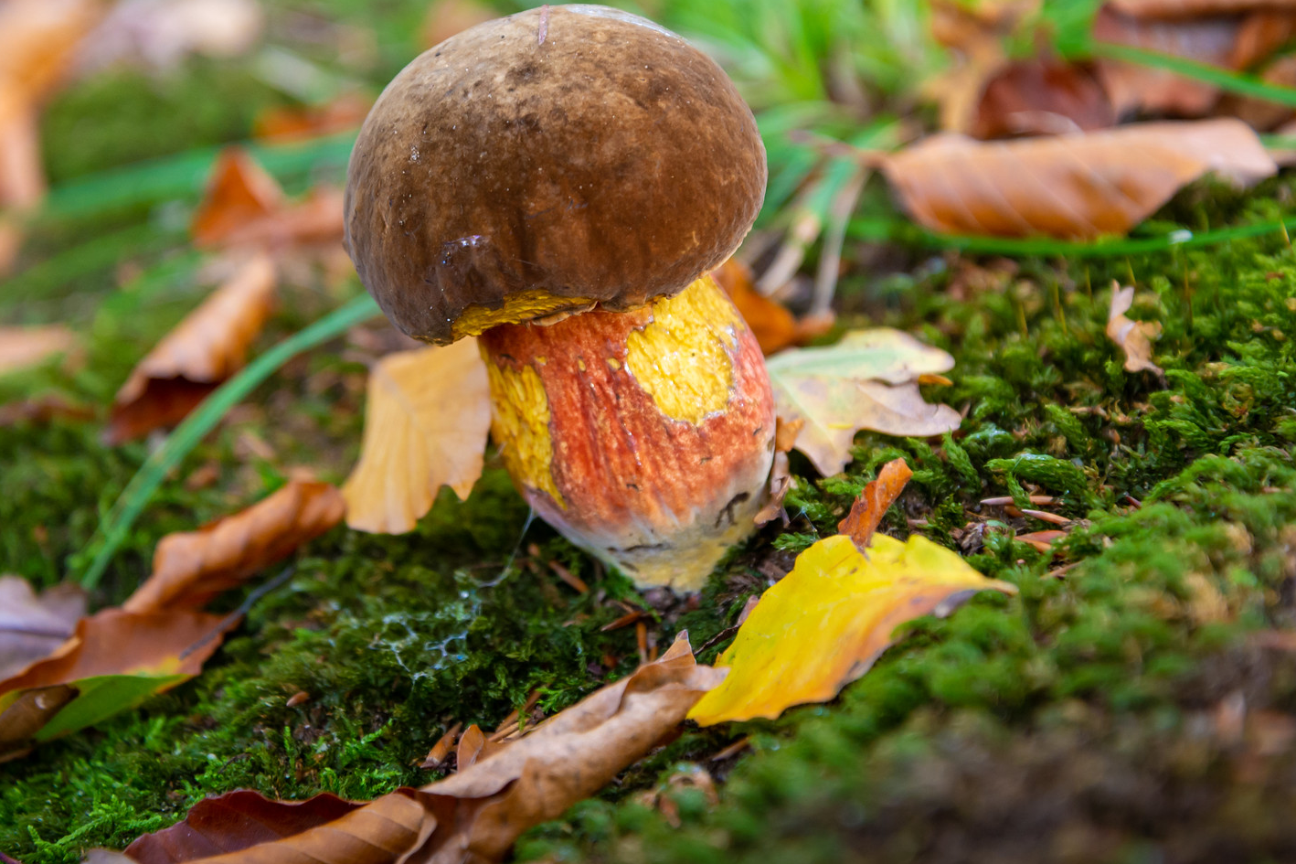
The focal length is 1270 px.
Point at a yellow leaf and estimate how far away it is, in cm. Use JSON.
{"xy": [833, 621], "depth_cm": 18.0}
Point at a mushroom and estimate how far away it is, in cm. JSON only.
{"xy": [581, 271], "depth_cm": 18.5}
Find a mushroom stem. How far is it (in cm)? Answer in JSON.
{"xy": [637, 430], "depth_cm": 21.2}
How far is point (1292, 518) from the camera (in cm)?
17.5
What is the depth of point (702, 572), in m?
0.226
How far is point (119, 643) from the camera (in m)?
0.236
